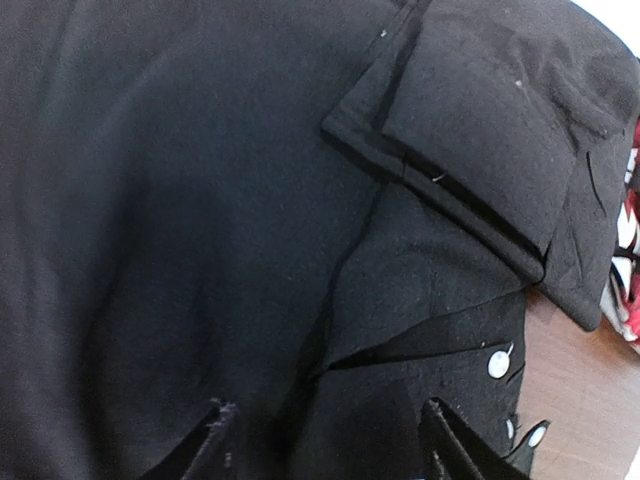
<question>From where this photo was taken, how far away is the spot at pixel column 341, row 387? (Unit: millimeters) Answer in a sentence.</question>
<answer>From the viewpoint of this photo, the spot at pixel column 341, row 387 is 100 mm away.</answer>
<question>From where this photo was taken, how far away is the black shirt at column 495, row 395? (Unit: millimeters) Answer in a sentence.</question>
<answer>From the viewpoint of this photo, the black shirt at column 495, row 395 is 125 mm away.</answer>
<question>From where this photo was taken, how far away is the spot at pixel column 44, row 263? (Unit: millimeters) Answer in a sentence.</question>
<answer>From the viewpoint of this photo, the spot at pixel column 44, row 263 is 87 mm away.</answer>
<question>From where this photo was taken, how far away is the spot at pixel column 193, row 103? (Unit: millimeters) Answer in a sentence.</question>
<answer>From the viewpoint of this photo, the spot at pixel column 193, row 103 is 110 mm away.</answer>
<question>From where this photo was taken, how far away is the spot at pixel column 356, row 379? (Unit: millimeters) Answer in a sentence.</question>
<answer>From the viewpoint of this photo, the spot at pixel column 356, row 379 is 103 mm away.</answer>
